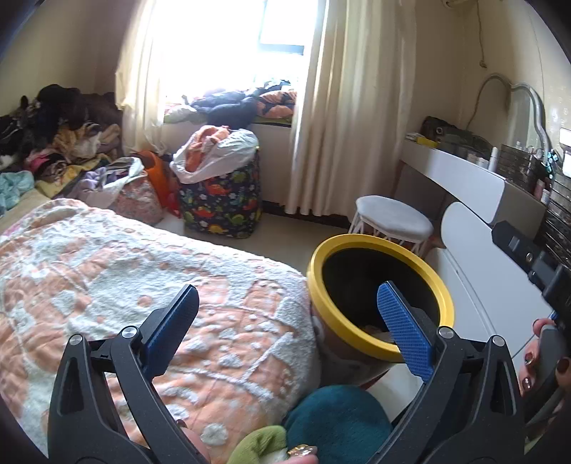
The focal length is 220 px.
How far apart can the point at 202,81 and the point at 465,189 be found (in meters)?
2.100

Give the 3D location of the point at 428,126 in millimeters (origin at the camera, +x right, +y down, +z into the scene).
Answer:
(881, -616, 1035)

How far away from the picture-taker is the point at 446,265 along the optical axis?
60.7 centimetres

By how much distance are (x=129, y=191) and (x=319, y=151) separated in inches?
45.57

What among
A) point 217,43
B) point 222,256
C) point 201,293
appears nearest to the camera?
point 201,293

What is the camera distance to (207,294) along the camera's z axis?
11.42 inches

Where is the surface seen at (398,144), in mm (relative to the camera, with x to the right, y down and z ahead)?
(677, -495, 1126)

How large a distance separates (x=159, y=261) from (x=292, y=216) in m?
1.296

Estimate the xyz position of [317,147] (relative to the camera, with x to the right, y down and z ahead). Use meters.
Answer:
(0.186, -0.458, 1.193)

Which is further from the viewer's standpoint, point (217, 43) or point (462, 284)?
point (217, 43)

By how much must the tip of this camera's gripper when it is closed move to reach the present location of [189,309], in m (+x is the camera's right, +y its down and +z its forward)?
(-0.046, 0.005, -0.038)

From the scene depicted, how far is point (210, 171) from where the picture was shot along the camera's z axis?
3.342ft

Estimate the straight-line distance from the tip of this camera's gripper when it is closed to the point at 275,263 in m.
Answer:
0.265

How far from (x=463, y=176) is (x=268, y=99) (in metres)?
1.216

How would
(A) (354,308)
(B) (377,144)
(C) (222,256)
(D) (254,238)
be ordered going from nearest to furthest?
(C) (222,256) → (A) (354,308) → (B) (377,144) → (D) (254,238)

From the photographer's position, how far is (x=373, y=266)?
427mm

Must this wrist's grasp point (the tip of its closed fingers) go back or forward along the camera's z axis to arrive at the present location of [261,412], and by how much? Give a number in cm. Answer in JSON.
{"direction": "forward", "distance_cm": 3.4}

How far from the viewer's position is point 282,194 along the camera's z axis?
4.835ft

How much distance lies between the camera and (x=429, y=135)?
3.389 ft

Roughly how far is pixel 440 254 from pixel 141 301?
0.885 metres

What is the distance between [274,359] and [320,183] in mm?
1175

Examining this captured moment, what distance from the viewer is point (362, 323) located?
0.464 metres

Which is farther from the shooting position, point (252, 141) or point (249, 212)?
point (249, 212)

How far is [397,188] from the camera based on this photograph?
1288 mm

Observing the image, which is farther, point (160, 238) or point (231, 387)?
point (160, 238)

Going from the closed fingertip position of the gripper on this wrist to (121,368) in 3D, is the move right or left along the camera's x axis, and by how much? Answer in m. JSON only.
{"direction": "left", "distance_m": 0.050}

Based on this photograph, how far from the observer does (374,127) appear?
3.524ft
